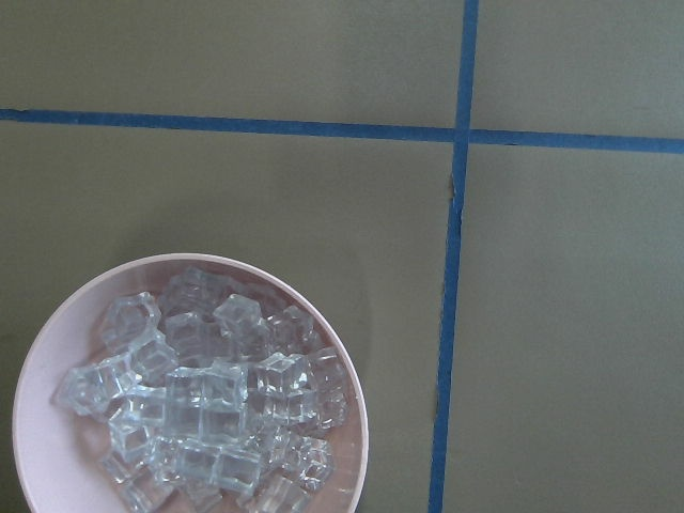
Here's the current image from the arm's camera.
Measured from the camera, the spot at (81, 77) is 38.0 centimeters away.
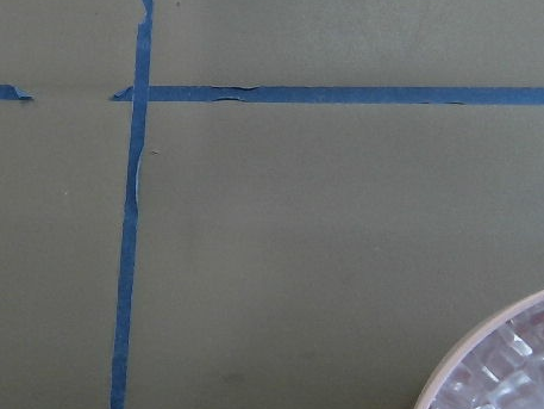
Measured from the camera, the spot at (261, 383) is 32.7 centimeters away.
